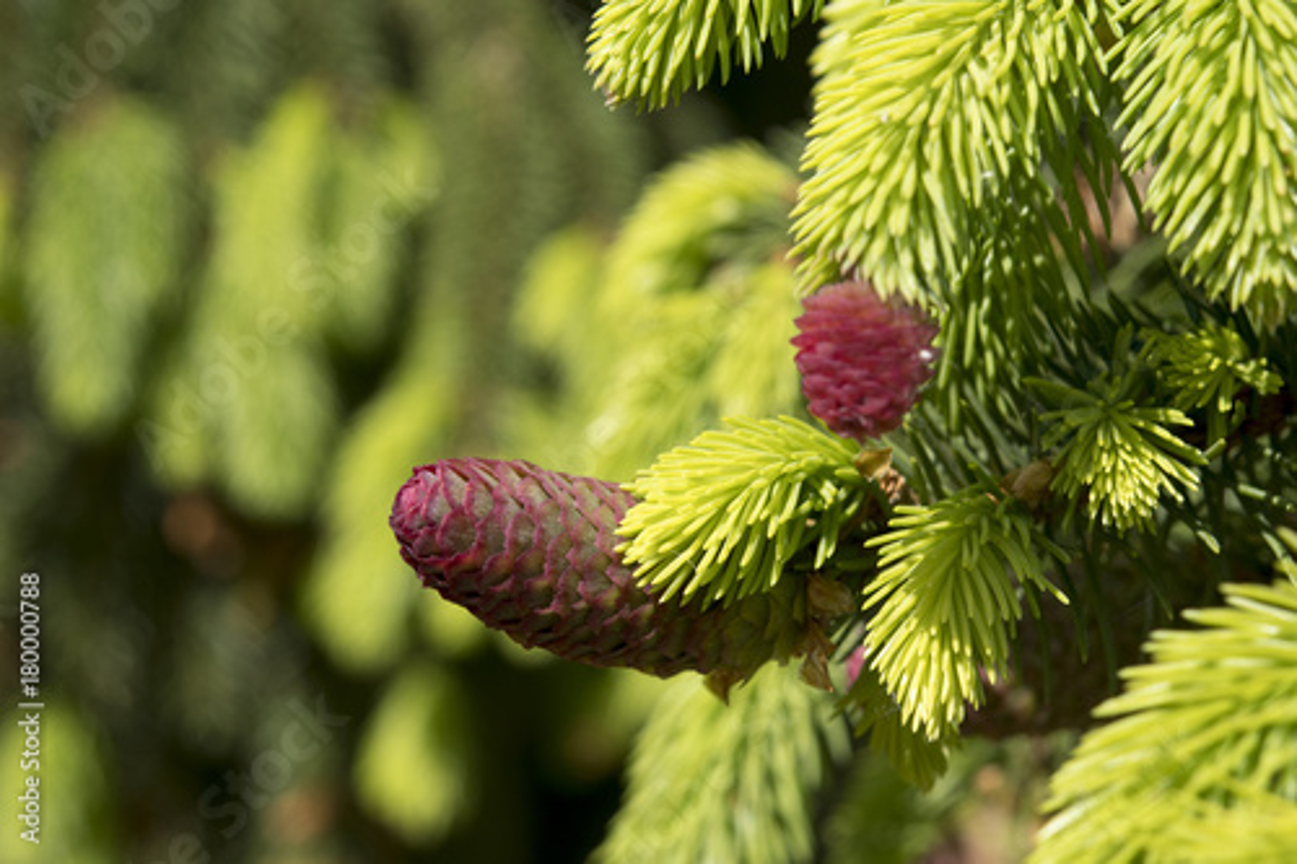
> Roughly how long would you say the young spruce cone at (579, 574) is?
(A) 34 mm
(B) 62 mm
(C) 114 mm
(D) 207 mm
(B) 62 mm
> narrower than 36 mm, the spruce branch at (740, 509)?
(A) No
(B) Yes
(B) Yes
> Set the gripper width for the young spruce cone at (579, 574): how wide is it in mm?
24 mm
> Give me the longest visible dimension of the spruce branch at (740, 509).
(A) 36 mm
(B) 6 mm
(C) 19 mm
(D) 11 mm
(A) 36 mm
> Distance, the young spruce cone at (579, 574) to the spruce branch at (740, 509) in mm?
25 mm
